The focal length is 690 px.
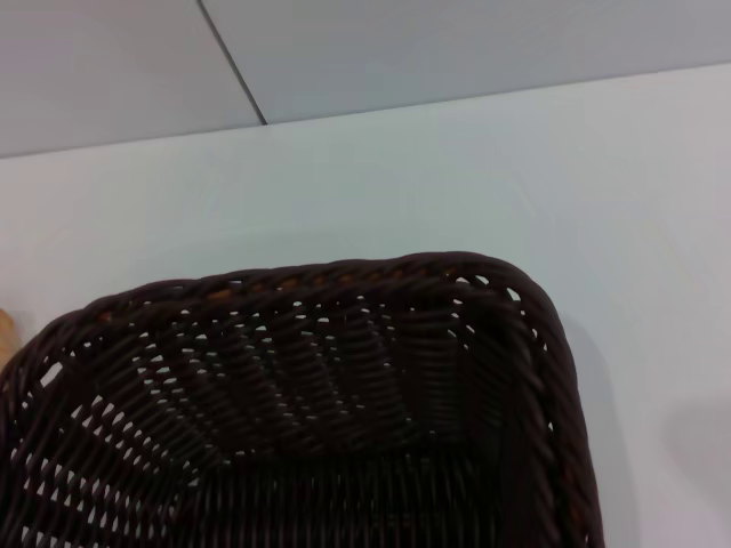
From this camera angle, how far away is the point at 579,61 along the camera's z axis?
385 millimetres

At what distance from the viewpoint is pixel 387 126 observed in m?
0.423

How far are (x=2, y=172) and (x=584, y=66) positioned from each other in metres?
0.399

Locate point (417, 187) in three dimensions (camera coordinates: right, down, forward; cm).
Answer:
(2.5, -5.0, 38.9)

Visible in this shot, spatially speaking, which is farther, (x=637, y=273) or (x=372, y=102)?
(x=372, y=102)

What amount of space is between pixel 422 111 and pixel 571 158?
9.8cm

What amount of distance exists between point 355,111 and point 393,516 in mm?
250

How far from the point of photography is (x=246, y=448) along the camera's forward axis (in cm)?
31.5

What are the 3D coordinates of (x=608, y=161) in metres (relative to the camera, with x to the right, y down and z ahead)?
(0.124, -0.060, 0.368)

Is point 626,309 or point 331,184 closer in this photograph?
point 626,309

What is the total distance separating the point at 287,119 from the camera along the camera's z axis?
442 mm

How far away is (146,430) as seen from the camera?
0.292m

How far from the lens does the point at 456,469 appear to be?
29.5 cm

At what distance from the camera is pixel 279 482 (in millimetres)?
309

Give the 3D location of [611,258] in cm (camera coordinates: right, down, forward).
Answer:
(11.5, -0.8, 33.4)

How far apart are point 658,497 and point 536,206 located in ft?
0.508

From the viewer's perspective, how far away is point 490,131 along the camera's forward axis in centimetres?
40.0

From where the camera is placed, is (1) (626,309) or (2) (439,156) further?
(2) (439,156)

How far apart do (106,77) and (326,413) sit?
25.8cm

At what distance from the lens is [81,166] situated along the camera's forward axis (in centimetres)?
47.6

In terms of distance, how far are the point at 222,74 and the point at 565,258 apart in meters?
0.225
